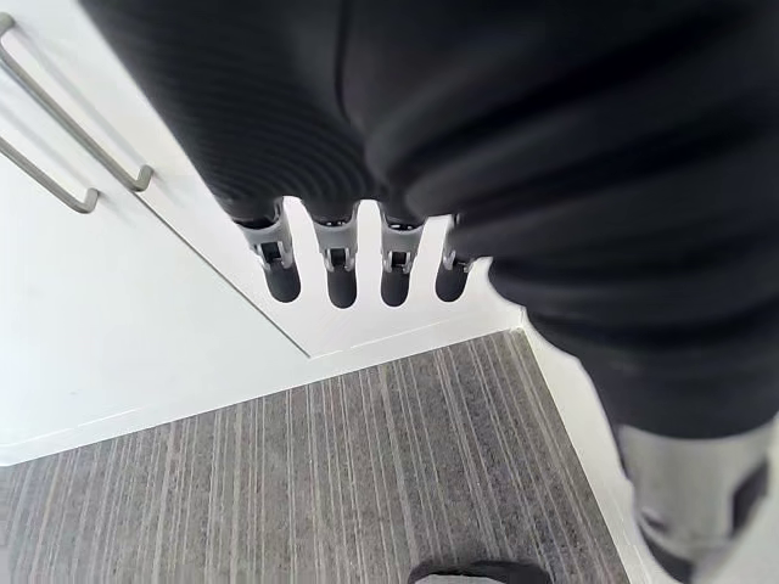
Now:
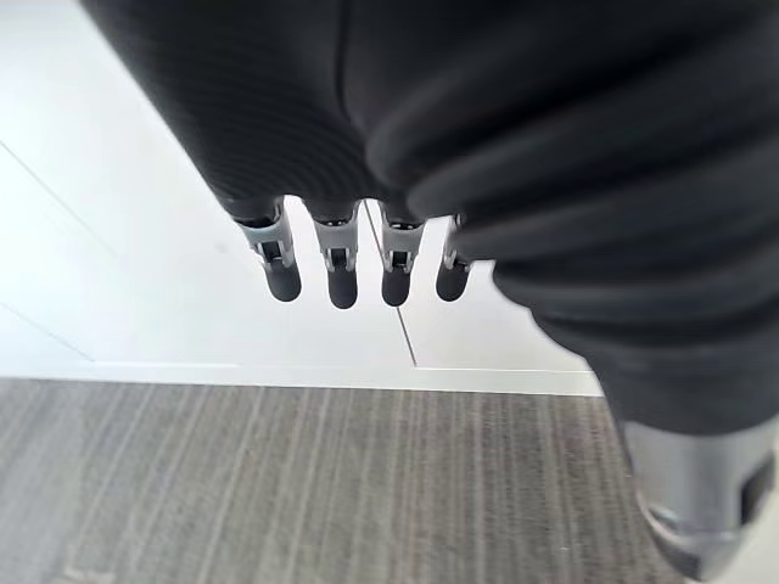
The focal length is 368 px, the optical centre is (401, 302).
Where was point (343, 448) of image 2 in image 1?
[264, 458]
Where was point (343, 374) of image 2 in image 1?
[246, 385]
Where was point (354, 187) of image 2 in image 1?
on the gripper
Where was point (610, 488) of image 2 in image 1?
[509, 415]
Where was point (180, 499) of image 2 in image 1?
[113, 559]
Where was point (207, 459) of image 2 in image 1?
[131, 512]
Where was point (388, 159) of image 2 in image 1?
on the gripper
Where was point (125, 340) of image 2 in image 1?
[3, 417]
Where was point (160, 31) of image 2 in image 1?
on the gripper
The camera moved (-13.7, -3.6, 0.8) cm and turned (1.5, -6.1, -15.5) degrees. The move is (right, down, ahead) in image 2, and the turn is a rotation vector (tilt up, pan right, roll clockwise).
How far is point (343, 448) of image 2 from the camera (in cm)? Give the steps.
Match in image 1: (264, 458)
Lens distortion: small
With the camera's turn undone = (264, 458) rotated by (-1.5, 6.1, 15.5) degrees = (269, 427)
Shift in x = 269 − 343 = -74 px
Pixels from centre = 269 − 401 = -132 px
Depth = (focal length × move right − pixels from centre × move ahead) ÷ shift = (368 × (-13.7) − (-132) × 0.8) ÷ (-74) = (-5041.6 − (-105.6)) ÷ (-74) = -4936 ÷ (-74) = 66.7 cm
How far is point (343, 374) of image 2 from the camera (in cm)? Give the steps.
Match in image 1: (246, 385)
Lens distortion: small
With the camera's turn undone = (246, 385) rotated by (-1.5, 6.1, 15.5) degrees = (272, 354)
Shift in x = 272 − 343 = -71 px
Pixels from centre = 272 − 401 = -129 px
Depth = (focal length × move right − pixels from centre × move ahead) ÷ shift = (368 × (-13.7) − (-129) × 0.8) ÷ (-71) = (-5041.6 − (-103.2)) ÷ (-71) = -4938.4 ÷ (-71) = 69.6 cm
